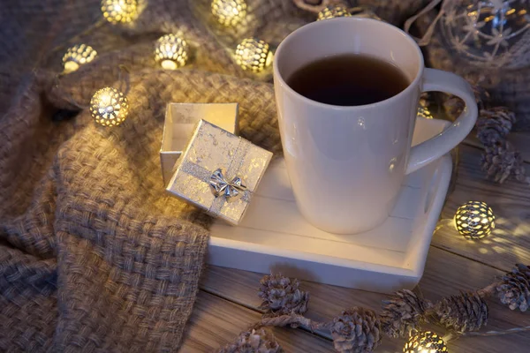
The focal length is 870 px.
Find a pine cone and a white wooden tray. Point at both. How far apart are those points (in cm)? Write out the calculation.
Pine cone: at (403, 313), depth ≈ 49.1 cm
White wooden tray: at (335, 251), depth ≈ 54.0 cm
Offset across the image ≈ 4.6 cm
Depth offset = 54.0 - 49.1 = 4.9 cm
Distance = √(offset across the image² + depth offset²) = √(4.6² + 4.9²) = 6.7 cm
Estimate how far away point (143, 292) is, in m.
0.52
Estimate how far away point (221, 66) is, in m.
0.64
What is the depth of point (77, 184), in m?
0.54
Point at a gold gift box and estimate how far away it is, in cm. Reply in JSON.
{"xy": [219, 172], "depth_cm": 54.4}
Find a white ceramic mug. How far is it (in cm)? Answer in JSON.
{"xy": [359, 136], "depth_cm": 47.6}
